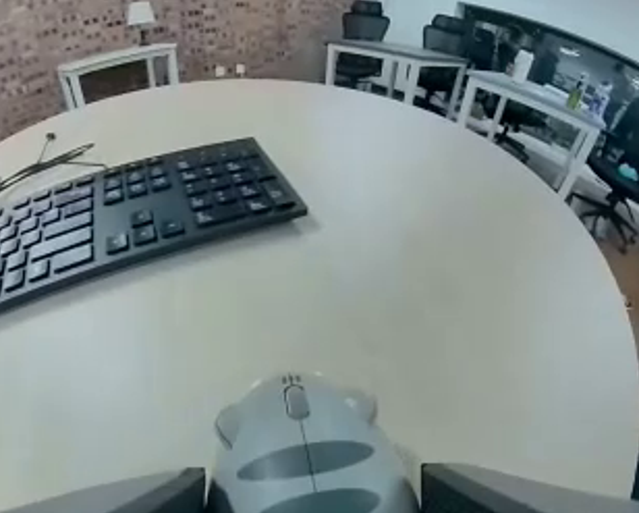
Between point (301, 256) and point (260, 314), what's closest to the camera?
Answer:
point (260, 314)
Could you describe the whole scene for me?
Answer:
A light-coloured table with a curved edge fills most of the view, with a black keyboard on the left and a grey mouse at the bottom between the gripper's fingers. Behind it are white desks, dark office chairs and a small white lamp in front of a brick wall. Some bottles and other items stand on a desk at the right.
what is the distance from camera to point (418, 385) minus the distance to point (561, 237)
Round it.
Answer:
about -14 cm
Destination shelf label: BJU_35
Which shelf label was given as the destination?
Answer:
The destination shelf label is BJU_35.
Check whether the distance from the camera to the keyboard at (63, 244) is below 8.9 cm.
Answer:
no
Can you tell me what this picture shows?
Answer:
It shows a pale tabletop with a black keyboard and a grey computer mouse on it, in a room with other desks and chairs.
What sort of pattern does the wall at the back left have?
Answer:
A brick pattern
